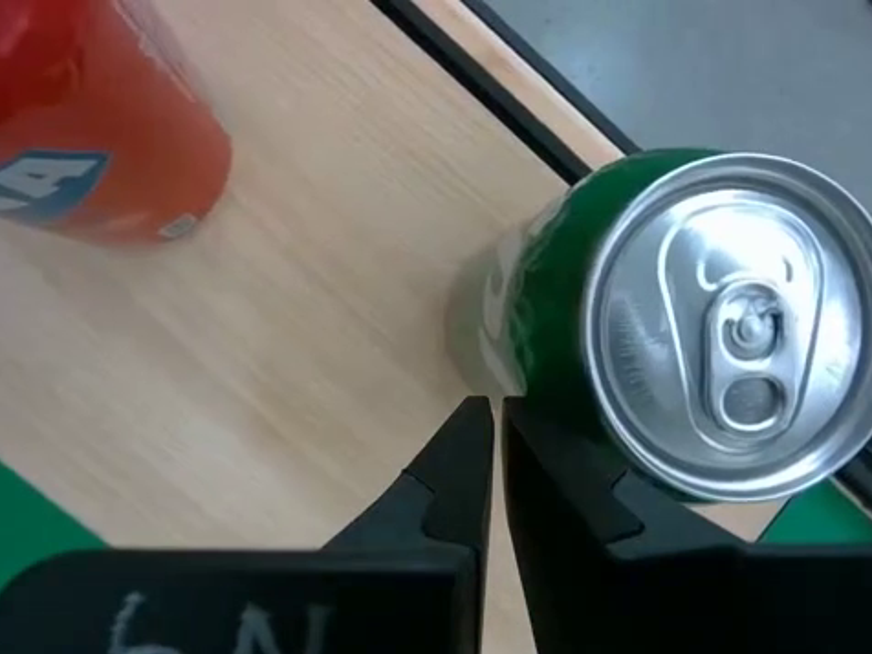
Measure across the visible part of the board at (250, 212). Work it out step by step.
Real span ≈ 19.2 cm
Endpoints: (16, 469), (408, 41)
Span in pixels = √((408 − 16)² + (469 − 41)²) = 580 px
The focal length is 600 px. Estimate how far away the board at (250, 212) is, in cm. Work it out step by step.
Depth = focal length × real span ÷ span in pixels = 600 × 19.2 ÷ 580 = 19.9 cm
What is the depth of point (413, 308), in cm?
20.6
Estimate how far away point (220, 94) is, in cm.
19.7
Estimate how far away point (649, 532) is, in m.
0.061
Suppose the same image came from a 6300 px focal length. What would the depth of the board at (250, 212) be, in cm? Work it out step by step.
Depth = focal length × real span ÷ span in pixels = 6300 × 19.2 ÷ 580 = 208.6 cm
